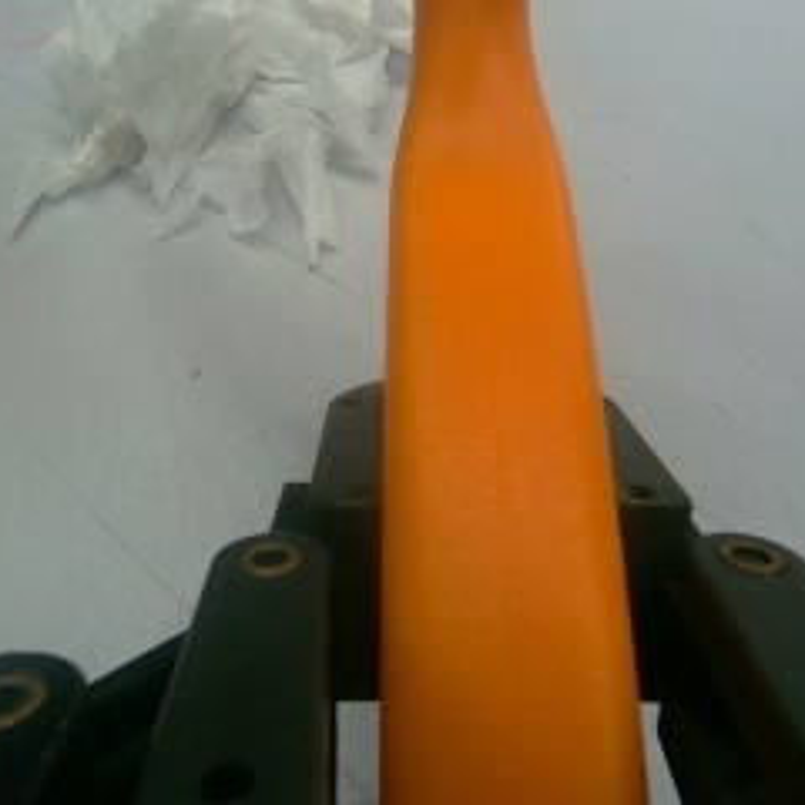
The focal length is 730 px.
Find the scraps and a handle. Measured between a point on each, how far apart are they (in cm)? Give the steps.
Scraps: at (212, 102), depth ≈ 24.4 cm
Handle: at (494, 417), depth ≈ 7.9 cm
Offset in the image plane ≈ 12.6 cm
Depth offset = 24.4 − 7.9 = 16.5 cm
Distance = √(offset in the image plane² + depth offset²) = √(12.6² + 16.5²) = 20.8 cm
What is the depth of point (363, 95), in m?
0.24
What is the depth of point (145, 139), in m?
0.24
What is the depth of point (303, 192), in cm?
22.8
